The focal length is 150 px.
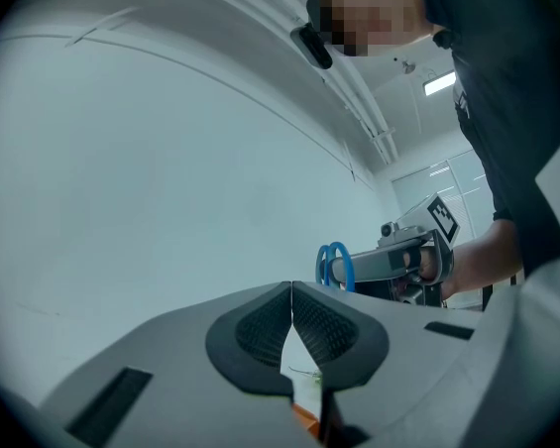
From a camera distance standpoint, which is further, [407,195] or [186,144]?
[407,195]

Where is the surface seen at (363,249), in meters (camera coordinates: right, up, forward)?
(0.734, -0.235, 1.209)

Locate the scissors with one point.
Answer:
(347,268)

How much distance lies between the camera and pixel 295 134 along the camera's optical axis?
0.903 m

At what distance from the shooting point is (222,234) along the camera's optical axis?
0.474m

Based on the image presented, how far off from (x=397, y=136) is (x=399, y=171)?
2.251 feet

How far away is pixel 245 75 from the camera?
704 millimetres

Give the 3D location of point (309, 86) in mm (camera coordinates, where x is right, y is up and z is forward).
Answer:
(355, 1768, 1456)

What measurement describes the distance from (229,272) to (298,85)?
1842 millimetres

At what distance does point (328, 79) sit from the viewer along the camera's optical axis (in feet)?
3.005

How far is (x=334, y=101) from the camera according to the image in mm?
1761

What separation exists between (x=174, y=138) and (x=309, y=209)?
690 mm

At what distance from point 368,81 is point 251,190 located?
258.1 cm

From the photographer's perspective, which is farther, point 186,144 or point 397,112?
point 397,112

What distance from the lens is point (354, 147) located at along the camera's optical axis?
1.933 m

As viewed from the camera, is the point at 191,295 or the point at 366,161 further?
the point at 366,161

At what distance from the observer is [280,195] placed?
0.679 metres

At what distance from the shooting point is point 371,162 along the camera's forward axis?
92.57 inches
